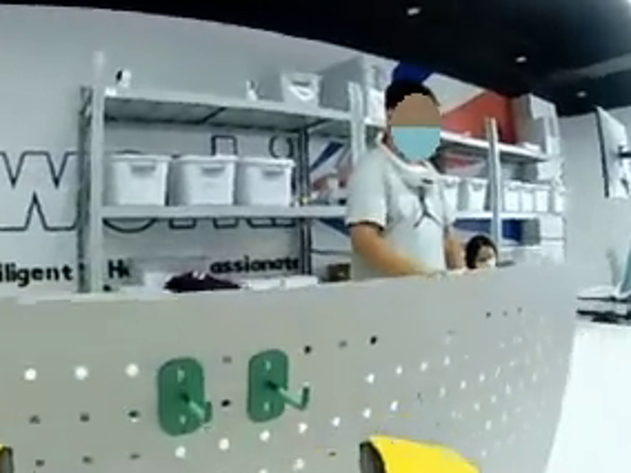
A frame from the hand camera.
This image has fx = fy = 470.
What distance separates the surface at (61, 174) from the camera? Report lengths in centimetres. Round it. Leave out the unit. 237
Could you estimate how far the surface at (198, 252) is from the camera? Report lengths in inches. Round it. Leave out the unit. 114
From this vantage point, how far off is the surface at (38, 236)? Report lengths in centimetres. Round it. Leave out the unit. 229
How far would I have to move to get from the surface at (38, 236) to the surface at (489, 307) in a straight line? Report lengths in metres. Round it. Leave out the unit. 2.55
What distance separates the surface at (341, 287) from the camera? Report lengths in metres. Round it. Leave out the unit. 0.28
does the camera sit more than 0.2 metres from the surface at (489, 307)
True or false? true
